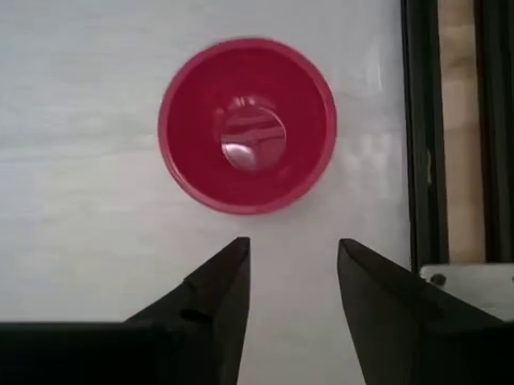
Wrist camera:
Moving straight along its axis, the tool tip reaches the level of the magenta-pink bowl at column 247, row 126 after 19 cm.
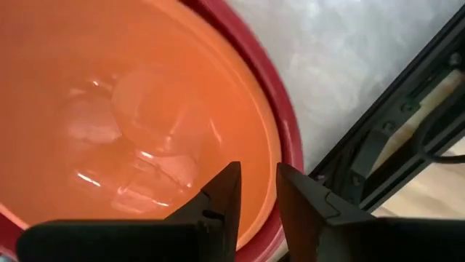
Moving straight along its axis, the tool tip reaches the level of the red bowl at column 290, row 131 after 3 cm.
